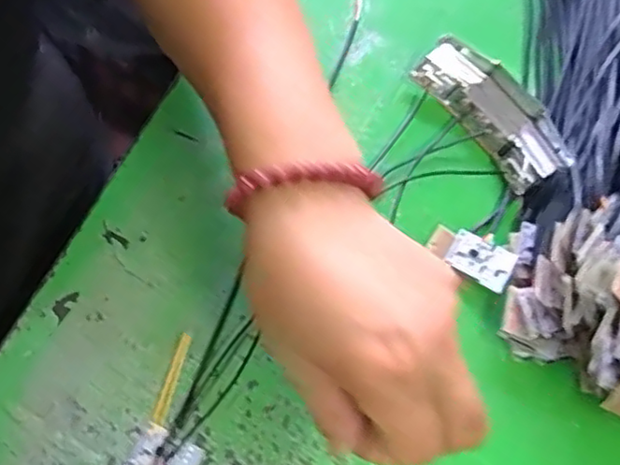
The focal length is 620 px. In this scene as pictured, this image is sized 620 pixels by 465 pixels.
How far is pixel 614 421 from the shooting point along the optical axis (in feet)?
1.195

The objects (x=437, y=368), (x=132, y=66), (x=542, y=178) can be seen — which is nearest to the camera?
(x=437, y=368)

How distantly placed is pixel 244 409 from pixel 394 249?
126 millimetres

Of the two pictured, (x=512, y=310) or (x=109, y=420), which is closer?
(x=109, y=420)

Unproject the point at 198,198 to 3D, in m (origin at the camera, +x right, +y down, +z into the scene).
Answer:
(-0.066, -0.019, 0.351)

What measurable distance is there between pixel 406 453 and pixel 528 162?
20.4cm

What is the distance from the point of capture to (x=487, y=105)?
0.390 meters

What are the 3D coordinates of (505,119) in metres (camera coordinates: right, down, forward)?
(0.110, -0.067, 0.390)

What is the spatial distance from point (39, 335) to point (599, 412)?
0.297 meters

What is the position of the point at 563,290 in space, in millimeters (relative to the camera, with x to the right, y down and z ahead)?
(127, 29, 352)

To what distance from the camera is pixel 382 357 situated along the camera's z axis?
0.225 meters

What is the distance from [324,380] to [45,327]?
155 millimetres

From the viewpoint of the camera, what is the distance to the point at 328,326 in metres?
0.228

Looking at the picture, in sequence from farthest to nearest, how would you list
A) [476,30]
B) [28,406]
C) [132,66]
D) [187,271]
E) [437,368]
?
[132,66] > [476,30] > [187,271] > [28,406] > [437,368]

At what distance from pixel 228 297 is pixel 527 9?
0.279 m

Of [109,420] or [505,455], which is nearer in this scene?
[109,420]

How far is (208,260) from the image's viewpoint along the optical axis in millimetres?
337

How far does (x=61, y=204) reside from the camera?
0.364 meters

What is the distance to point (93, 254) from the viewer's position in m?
0.326

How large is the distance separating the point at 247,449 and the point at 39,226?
7.01 inches

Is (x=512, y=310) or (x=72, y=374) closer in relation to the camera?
(x=72, y=374)

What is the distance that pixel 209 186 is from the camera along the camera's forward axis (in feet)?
1.159

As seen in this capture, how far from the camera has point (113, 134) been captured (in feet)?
1.488
